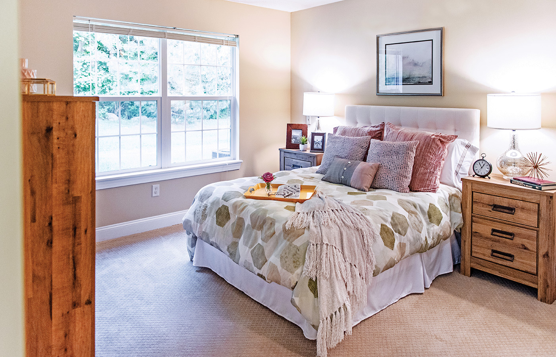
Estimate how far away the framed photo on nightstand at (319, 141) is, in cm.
470.7
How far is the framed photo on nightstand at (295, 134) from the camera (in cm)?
494.1
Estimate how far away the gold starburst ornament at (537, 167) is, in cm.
316.2
